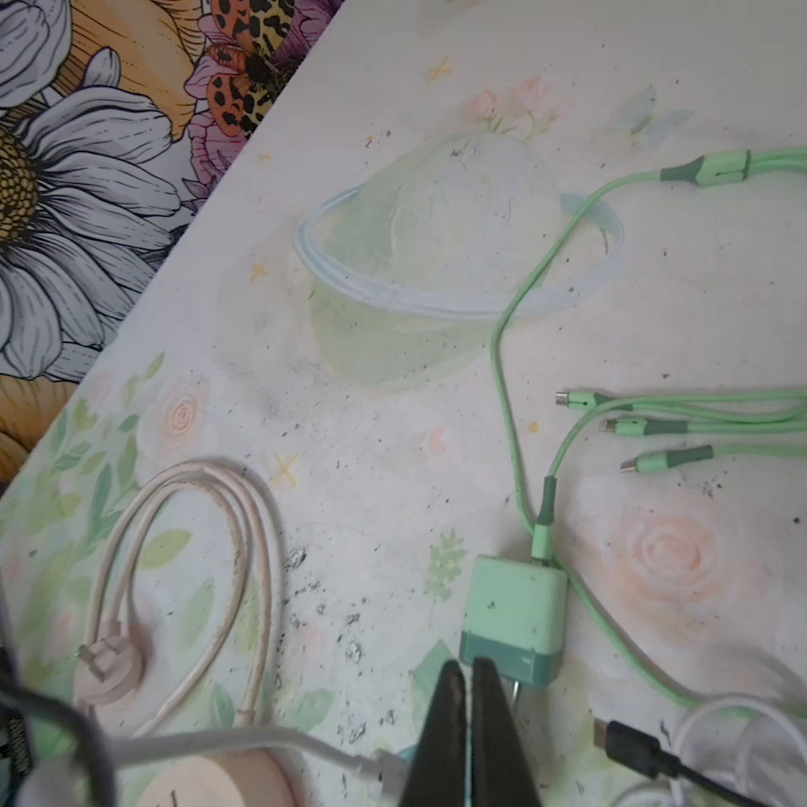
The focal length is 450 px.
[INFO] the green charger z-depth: 19.2 centimetres.
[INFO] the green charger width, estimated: 4.3 centimetres.
